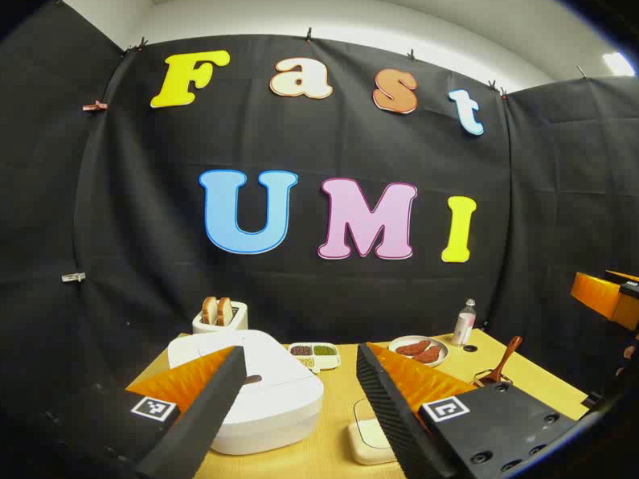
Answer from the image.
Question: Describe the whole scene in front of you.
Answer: A light wooden table holds a toaster with bread in it, a large white appliance, a plate of reddish-brown food, a divided tray and a bottle. Behind it hangs a black cloth backdrop with colourful letters spelling "Fast UMI". Your two gripper fingers, with orange parts and square black-and-white markers, reach in from the bottom of the view.

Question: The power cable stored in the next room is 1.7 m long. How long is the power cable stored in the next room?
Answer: The power cable is 1.7 m long.

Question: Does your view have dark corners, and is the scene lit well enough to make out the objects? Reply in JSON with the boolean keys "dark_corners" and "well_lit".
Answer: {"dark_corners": true, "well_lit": true}

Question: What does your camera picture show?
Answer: It shows a gripper in front of a table set with food and kitchen items, with a black backdrop behind it reading "Fast UMI".

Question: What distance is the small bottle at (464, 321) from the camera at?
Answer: 0.736 metres

